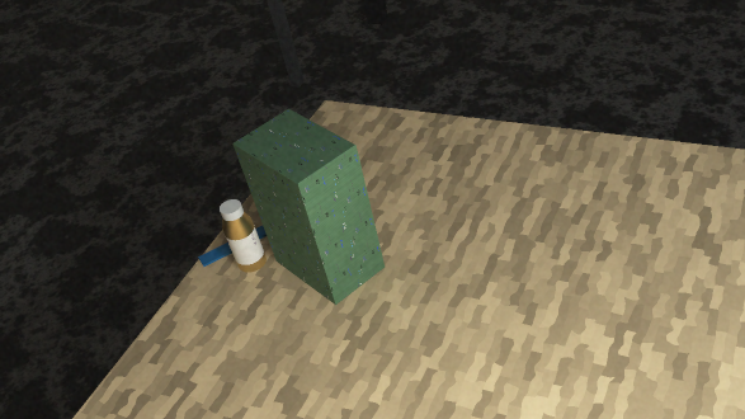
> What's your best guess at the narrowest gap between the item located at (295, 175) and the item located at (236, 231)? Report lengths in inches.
about 0.6 inches
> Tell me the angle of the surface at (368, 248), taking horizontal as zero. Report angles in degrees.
about 90°
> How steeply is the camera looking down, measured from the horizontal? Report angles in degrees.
about 40°
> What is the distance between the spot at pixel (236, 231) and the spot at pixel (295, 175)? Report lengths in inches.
about 7.6 inches
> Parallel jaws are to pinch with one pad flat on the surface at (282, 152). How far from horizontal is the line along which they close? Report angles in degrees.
about 90°
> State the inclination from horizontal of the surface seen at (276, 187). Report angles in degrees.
about 90°
